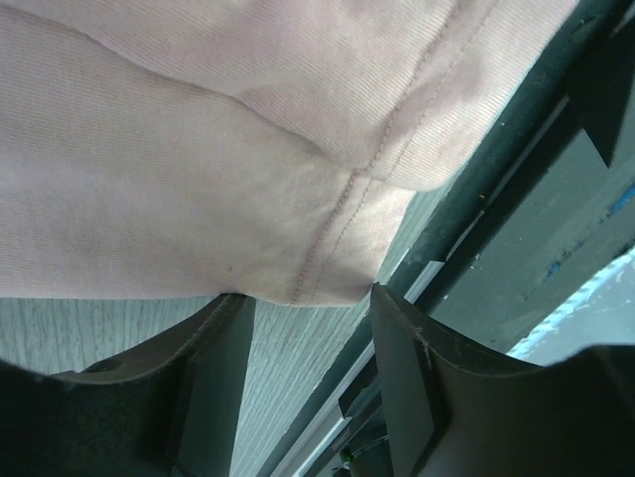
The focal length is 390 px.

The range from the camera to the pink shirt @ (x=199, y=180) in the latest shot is 4.3 in.
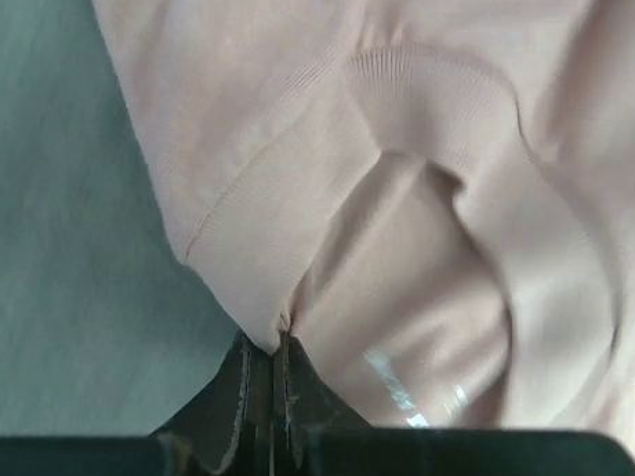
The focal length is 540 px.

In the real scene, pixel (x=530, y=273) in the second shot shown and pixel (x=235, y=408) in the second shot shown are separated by 3.7 in, point to point.
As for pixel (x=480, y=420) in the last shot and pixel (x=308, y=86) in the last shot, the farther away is pixel (x=480, y=420) in the last shot.
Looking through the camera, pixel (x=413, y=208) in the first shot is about 5.8 in away.
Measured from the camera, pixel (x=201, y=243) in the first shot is 5.0 in away.
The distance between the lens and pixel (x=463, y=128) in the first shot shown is 3.9 in.
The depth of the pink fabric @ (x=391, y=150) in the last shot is 5.5 in.
